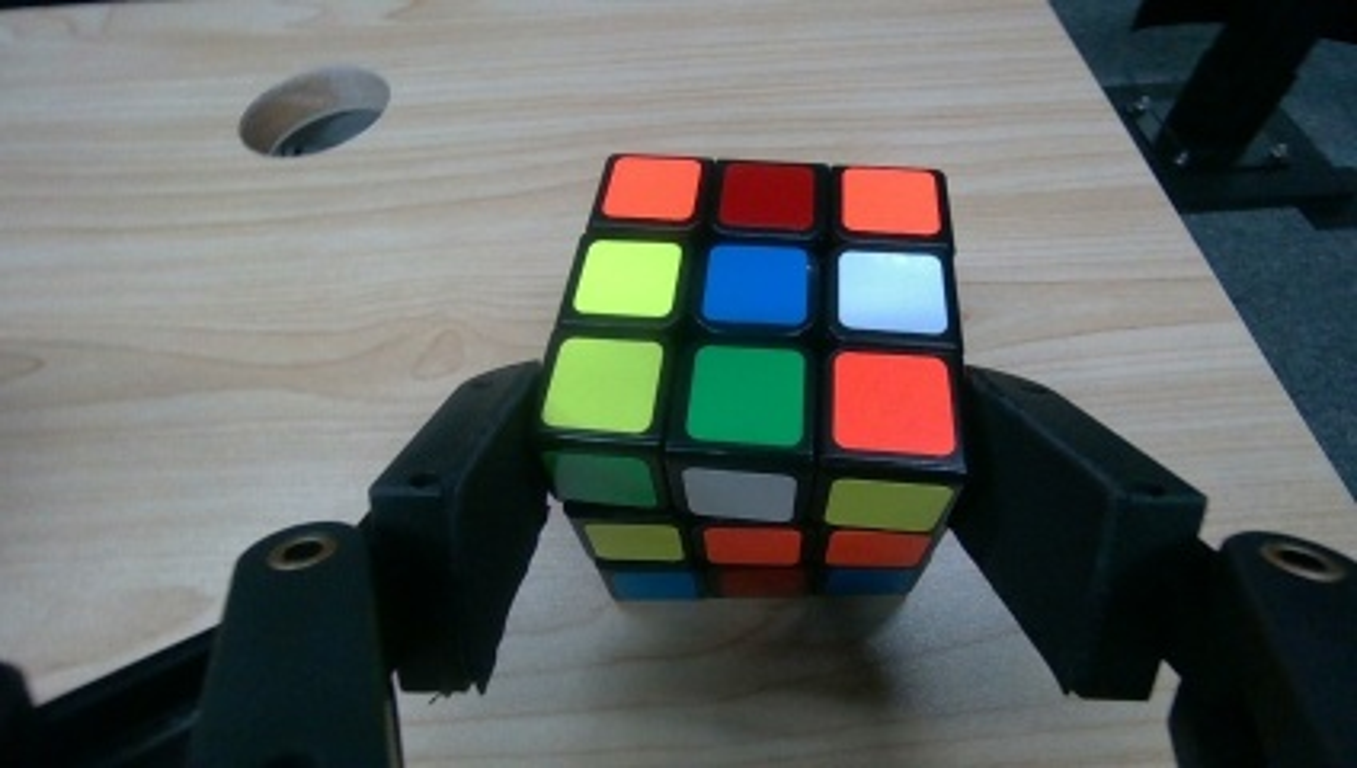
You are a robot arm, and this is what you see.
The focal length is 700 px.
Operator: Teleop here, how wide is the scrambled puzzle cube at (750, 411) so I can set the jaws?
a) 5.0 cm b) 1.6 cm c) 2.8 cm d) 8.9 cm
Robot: a
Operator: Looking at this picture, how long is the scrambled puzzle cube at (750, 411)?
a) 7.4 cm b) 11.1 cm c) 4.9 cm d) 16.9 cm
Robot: a
